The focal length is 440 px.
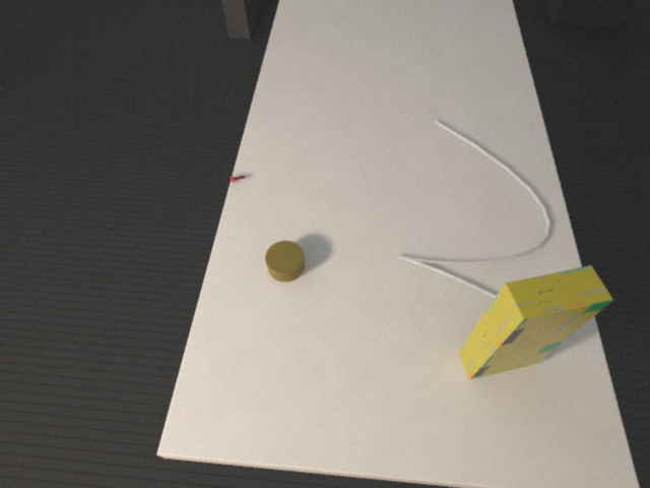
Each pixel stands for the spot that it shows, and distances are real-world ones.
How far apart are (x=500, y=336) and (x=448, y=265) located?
201 mm

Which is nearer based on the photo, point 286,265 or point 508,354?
point 508,354

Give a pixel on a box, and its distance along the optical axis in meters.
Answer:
(532, 320), 0.400 meters

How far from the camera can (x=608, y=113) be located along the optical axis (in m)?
1.79

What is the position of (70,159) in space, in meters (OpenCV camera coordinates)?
(-0.964, -0.321, 1.683)

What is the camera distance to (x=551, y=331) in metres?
0.45

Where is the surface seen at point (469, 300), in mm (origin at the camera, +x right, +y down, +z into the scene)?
(197, 77, 604)

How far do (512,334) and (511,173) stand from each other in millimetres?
381

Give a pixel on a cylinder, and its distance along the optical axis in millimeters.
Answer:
(284, 261), 611 millimeters

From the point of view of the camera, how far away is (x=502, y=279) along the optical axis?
621mm

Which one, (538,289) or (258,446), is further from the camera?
(258,446)

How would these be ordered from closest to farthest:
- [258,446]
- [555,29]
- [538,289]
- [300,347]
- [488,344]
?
[538,289] < [488,344] < [258,446] < [300,347] < [555,29]

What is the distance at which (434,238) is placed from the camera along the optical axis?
660 millimetres

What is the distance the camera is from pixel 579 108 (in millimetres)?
1807

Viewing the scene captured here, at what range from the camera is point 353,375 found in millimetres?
549

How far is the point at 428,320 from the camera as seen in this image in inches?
23.15

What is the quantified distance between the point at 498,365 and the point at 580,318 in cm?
11.9

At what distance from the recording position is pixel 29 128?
177.8 centimetres

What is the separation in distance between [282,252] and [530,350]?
0.33 metres
